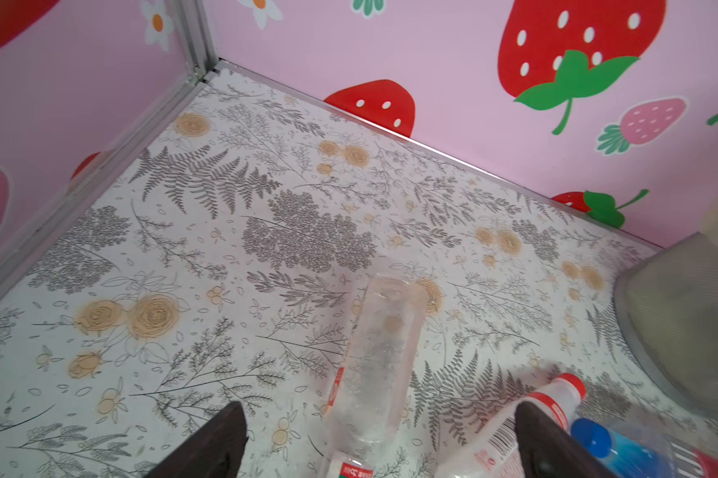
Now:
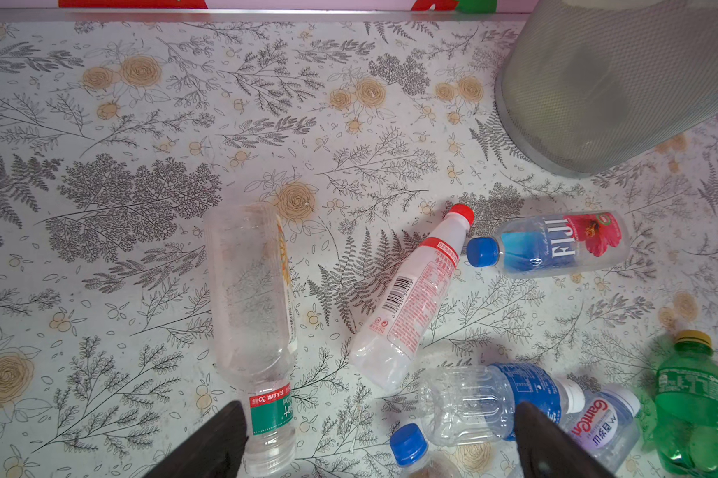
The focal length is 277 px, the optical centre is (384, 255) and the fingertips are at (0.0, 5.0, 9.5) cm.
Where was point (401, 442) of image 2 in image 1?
out of view
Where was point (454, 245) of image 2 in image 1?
[567, 416]
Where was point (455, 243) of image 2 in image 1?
[567, 414]
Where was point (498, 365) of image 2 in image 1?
out of view
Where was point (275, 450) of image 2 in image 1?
out of view
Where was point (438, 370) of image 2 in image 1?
out of view
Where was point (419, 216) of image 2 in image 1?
[526, 365]
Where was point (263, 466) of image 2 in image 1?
out of view
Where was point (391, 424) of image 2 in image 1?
out of view
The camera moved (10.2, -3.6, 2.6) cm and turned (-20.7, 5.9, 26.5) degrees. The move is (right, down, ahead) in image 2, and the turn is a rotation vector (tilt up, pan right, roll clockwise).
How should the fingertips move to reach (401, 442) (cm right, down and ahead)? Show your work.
Same point in image 1: out of view, so can't triangulate
Depth ~ 24.0 cm
Right of the camera ~ 1.5 cm
Down from the camera ~ 15.2 cm
Offset = (right, down, depth) - fingertips = (1.5, 15.2, 24.0) - (0.0, 5.0, 9.5) = (1.5, 10.2, 14.5) cm
Is that point where the fingertips would close? no
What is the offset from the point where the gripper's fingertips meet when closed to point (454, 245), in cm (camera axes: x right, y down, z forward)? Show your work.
Same point in image 1: (567, 416)
Lens distortion: small
Corrected for the turn = (567, 416) rotated by (20.7, -5.9, -26.5) degrees = (541, 223)
Disparity in x = 541 - 454 = 87 px
Pixels from centre = 541 - 384 = 157 px
Depth = (focal length * move right - pixels from centre * move ahead) / disparity = (277 * 10.2 - 157 * 2.6) / 87 = (2825.4 - 408.2) / 87 = 2417.2 / 87 = 27.8 cm
Right of the camera = (x - centre x) * depth / focal length = (454 - 384) * 27.8 / 277 = 7.0 cm
Down from the camera = (y - centre y) * depth / focal length = (245 - 255) * 27.8 / 277 = -1.0 cm
Offset = (right, down, depth) - fingertips = (7.0, -1.0, 27.8) - (0.0, 5.0, 9.5) = (7.0, -6.0, 18.3) cm
Is that point where the fingertips would close? no
